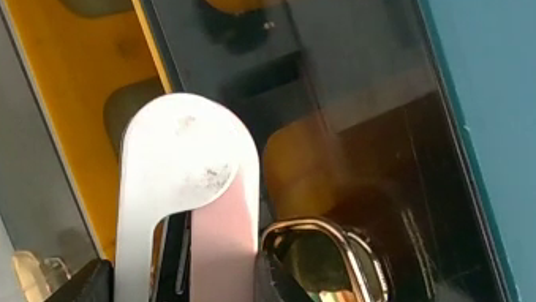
**how far is the white-and-pink mini stapler at column 181, row 169 in front of gripper along the direction its pointing**
about 0.4 inches

